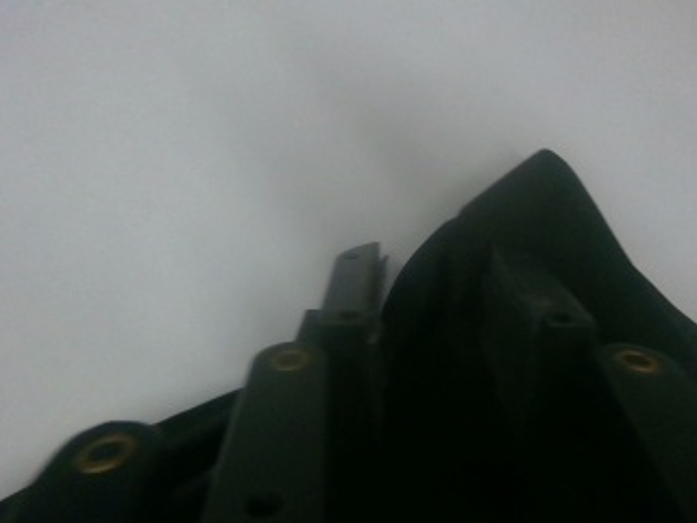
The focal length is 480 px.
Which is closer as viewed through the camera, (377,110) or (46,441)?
(46,441)

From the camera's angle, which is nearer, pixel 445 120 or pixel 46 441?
pixel 46 441

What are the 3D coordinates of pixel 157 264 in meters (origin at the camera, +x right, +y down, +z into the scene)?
(-0.043, 0.001, 0.112)

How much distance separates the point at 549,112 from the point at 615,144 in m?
0.020

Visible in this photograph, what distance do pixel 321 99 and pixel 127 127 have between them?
0.050 meters

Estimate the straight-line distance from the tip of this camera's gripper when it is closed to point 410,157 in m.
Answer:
0.036

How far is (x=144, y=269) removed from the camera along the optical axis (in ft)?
0.367

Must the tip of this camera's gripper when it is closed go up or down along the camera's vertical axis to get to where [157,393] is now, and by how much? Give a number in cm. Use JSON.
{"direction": "down", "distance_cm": 2.1}

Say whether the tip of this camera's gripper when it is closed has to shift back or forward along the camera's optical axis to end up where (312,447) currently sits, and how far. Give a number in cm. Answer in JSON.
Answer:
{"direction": "back", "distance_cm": 5.5}

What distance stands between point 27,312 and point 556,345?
0.354 ft

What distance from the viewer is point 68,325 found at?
107mm

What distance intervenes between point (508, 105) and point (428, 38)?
3.2cm

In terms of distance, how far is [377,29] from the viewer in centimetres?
14.0

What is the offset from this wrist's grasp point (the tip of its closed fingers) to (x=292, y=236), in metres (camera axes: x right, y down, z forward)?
(-0.031, -0.012, 0.004)

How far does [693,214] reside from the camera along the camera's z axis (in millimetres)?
119

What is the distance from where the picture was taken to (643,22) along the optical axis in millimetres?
144

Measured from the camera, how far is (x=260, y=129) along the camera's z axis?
0.126m

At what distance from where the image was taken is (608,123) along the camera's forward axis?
0.424ft

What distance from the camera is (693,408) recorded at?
0.185 ft

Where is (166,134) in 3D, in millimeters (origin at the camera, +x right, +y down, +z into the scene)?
(-46, -33, 125)

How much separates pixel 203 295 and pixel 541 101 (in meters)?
0.105

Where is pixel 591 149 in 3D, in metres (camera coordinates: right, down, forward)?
(0.067, -0.031, 0.126)

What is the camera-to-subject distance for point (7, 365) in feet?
0.341

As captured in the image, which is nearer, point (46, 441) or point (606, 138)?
point (46, 441)
